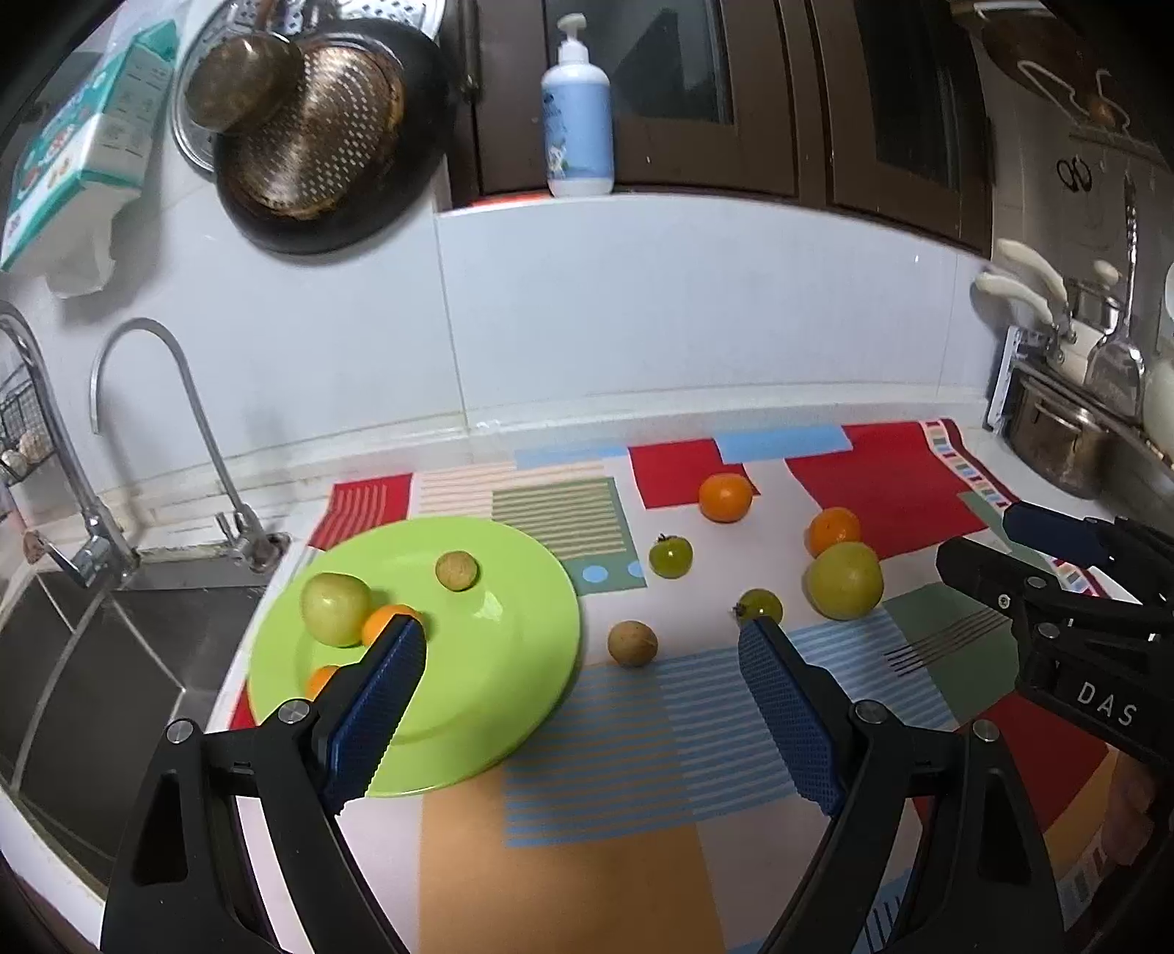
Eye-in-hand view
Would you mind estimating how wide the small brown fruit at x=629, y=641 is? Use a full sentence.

The small brown fruit at x=629, y=641 is roughly 27 millimetres across.

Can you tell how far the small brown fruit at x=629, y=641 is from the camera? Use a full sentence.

The small brown fruit at x=629, y=641 sits 235 millimetres from the camera.

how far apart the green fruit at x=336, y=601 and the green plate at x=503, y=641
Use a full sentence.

Measured in 3D, the distance from the green fruit at x=336, y=601 to the green plate at x=503, y=641 is 105 millimetres.

